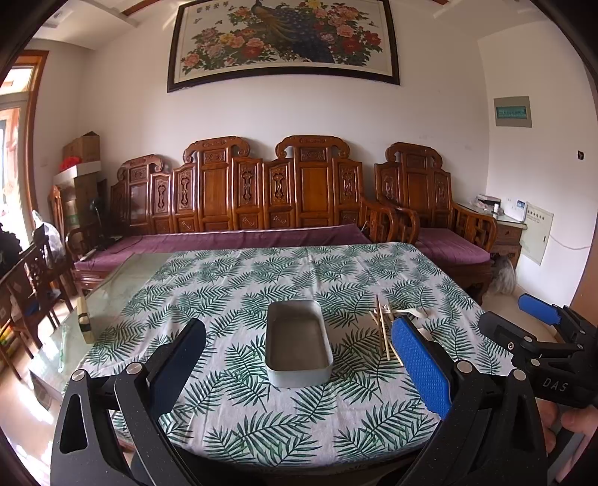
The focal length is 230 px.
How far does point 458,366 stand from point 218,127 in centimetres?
181.3

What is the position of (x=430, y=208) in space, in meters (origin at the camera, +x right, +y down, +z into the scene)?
(1.047, -0.369, 1.587)

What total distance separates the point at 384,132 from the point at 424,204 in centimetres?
63.4

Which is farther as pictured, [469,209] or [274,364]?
[469,209]

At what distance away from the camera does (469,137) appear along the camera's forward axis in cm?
145.5

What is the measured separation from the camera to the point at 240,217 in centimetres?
158.4

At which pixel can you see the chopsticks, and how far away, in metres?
(383, 328), 0.503 metres

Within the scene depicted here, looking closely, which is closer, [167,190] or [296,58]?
[296,58]

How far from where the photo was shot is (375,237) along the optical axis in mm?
1308

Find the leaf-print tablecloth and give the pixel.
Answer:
(261, 284)

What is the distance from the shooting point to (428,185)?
5.103ft

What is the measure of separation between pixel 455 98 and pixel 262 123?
170.9 cm

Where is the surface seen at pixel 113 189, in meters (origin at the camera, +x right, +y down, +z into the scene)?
(-1.643, -0.577, 1.481)

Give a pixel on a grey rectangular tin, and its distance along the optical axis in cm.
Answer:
(298, 343), 48.6 cm

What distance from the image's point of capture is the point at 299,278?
0.748 metres

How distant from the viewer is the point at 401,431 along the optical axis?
26.8cm

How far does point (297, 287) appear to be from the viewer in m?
0.701

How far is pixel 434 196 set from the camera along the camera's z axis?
157.0cm

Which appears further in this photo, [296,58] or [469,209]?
[469,209]

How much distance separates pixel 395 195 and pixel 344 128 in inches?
24.83
